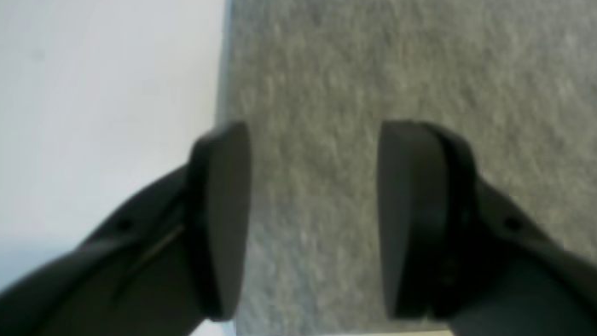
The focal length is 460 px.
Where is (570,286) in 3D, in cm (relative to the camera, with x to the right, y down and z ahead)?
(3.9, 1.7, 6.3)

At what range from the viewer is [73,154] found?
192 mm

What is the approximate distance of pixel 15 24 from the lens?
0.692ft

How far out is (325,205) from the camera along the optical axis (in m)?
0.186

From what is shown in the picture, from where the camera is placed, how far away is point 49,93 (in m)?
0.201

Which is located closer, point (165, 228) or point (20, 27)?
point (165, 228)

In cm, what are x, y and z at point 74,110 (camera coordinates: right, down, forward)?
(-9.2, -2.4, 19.8)

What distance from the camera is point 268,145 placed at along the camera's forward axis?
19.3 cm

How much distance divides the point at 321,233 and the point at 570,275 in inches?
4.81

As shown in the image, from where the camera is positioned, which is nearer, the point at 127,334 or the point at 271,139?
the point at 127,334

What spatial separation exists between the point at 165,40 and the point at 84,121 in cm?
4.9

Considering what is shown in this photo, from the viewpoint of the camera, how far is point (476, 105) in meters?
0.201

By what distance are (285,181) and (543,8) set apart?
150 millimetres

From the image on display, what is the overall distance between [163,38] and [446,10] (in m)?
0.130

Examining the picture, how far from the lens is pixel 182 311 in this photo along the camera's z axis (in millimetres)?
91

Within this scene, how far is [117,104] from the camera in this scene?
0.199 metres

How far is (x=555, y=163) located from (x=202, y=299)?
167 millimetres

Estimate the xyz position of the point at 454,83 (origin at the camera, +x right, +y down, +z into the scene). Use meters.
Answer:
(0.070, -0.038, 0.204)

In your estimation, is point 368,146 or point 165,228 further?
point 368,146

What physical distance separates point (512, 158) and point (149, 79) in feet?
0.522

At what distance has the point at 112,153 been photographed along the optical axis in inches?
7.57
